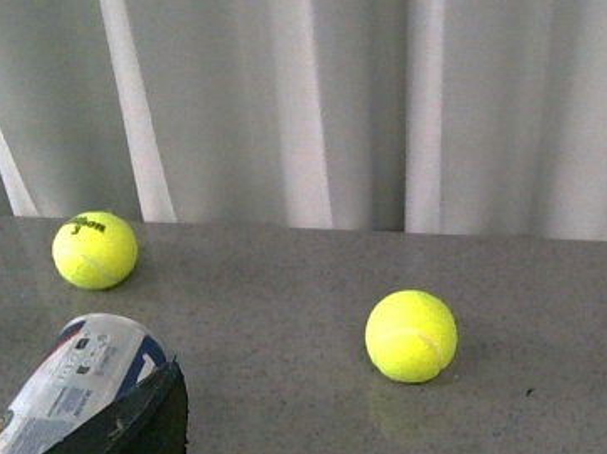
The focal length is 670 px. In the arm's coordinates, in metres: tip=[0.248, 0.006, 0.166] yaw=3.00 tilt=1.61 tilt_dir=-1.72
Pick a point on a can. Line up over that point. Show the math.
Can: pixel (103, 354)
Where the gripper would land: below the picture
Gap right in the picture ≈ -0.187 m
Gap up in the picture ≈ 0.235 m
Picture right, in the arm's axes = (cos(yaw), sin(yaw)) = (cos(3.00), sin(3.00)) = (-0.990, 0.141)
Picture up, in the arm's axes = (-sin(yaw), cos(yaw)) = (-0.141, -0.990)
Move = gap right * picture right + gap up * picture up = -0.187 * (-0.990, 0.141) + 0.235 * (-0.141, -0.990) = (0.152, -0.259) m
Target = tip + move = (0.248, 0.006) + (0.152, -0.259) = (0.400, -0.253) m
Length of the move = sqrt(0.152^2 + (-0.259)^2) = 0.300 m
Lined up before the move (within 0.02 m)? 0.300 >= 0.02, so no
